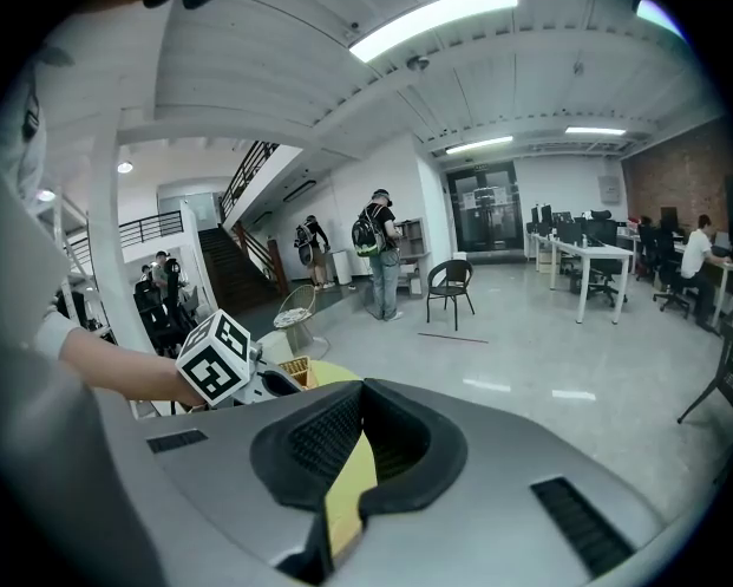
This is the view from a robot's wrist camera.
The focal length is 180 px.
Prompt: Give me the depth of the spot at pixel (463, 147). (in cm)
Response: 223

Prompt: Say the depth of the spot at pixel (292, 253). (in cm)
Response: 512

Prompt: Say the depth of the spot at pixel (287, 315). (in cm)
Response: 183

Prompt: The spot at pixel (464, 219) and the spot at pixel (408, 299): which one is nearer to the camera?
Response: spot at pixel (408, 299)

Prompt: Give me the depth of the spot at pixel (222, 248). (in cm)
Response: 433

